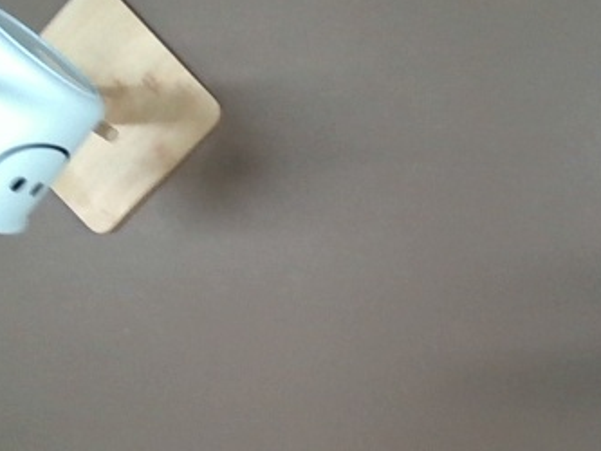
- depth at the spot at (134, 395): 649 millimetres
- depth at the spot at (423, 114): 608 millimetres
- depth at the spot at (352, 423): 620 millimetres
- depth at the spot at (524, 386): 597 millimetres
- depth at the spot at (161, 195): 642 millimetres
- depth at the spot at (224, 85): 632 millimetres
